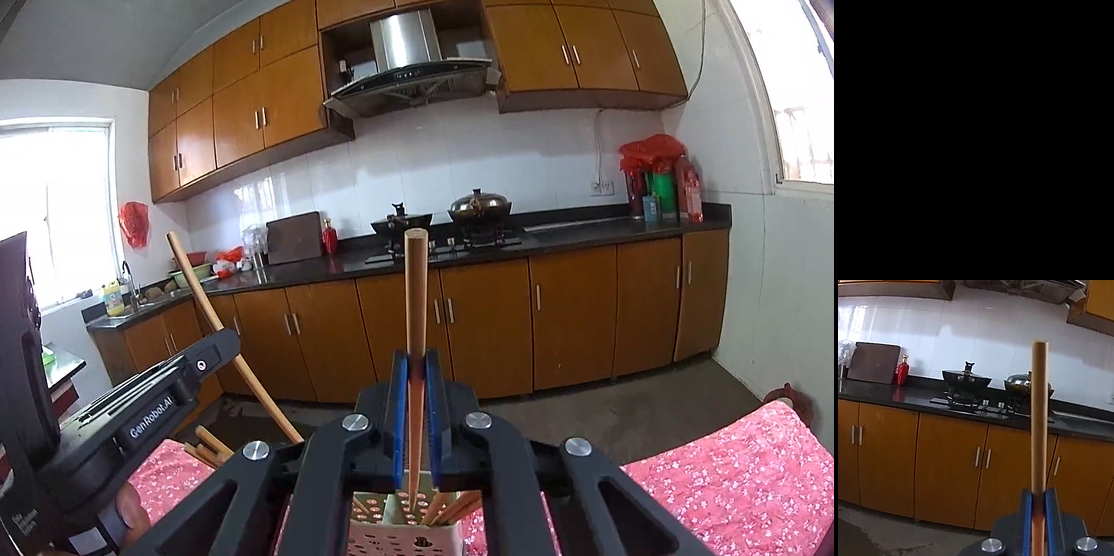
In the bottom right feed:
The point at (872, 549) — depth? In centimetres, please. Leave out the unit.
120.3
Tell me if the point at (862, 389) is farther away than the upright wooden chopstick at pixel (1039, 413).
yes
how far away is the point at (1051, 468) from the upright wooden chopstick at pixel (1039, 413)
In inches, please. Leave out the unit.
52.6
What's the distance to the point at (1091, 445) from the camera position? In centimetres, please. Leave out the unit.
130.7
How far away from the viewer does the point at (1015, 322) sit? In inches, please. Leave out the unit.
69.8
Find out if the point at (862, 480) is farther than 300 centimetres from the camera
no
